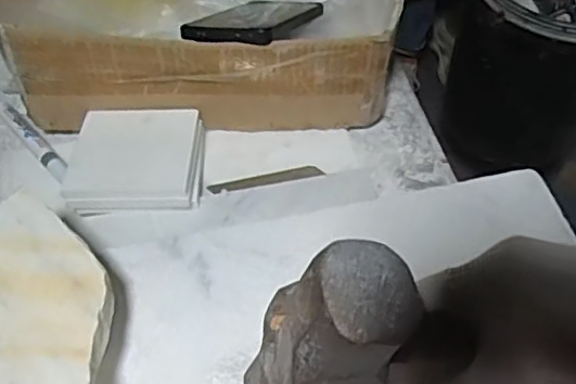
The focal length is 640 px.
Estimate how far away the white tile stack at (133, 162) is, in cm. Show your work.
Edge pixels: (68, 162), (202, 162)
True size: about 11.5 cm
Size in the image = 202 - 68 = 134 px
Depth = focal length * true size / size in the image = 640 * 11.5 / 134 = 54.9 cm
